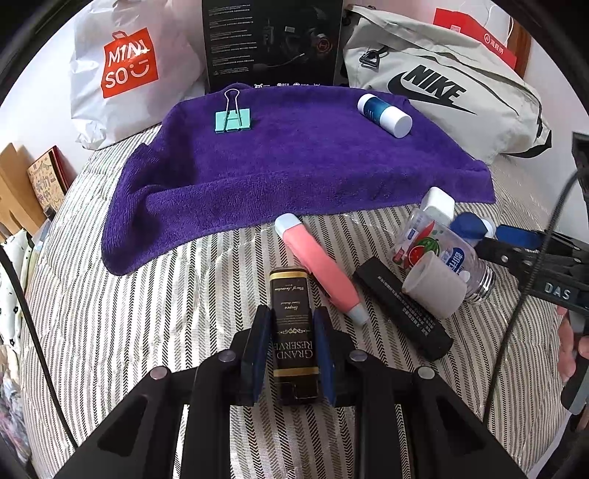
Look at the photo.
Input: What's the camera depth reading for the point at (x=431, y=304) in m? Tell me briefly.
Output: Roughly 0.11 m from the viewpoint.
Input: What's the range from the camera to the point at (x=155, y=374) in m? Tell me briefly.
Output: 0.06 m or so.
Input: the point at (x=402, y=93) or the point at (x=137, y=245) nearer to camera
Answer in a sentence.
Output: The point at (x=137, y=245) is closest.
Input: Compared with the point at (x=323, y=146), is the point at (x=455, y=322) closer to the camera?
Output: yep
